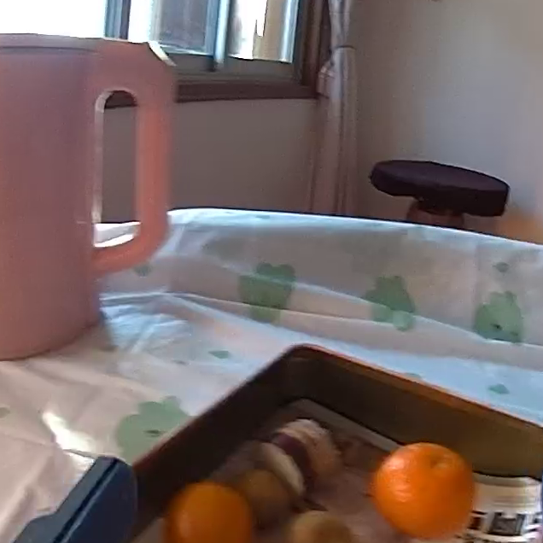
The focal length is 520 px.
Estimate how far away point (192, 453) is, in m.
0.215
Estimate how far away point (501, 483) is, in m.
0.253
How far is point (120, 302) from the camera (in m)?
0.394
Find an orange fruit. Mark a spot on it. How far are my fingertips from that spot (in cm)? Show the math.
Where the fingertips would meet: pixel (335, 453), depth ≈ 13.1 cm
Orange fruit: pixel (424, 481), depth ≈ 21.2 cm
Forward = object depth − fingertip depth = 21.2 − 13.1 = 8.1 cm
Right of the fingertips ≈ 3.8 cm
Down from the fingertips ≈ 3.5 cm
Distance = √(forward² + right² + down²) = √(8.1² + 3.8² + 3.5²) = 9.6 cm
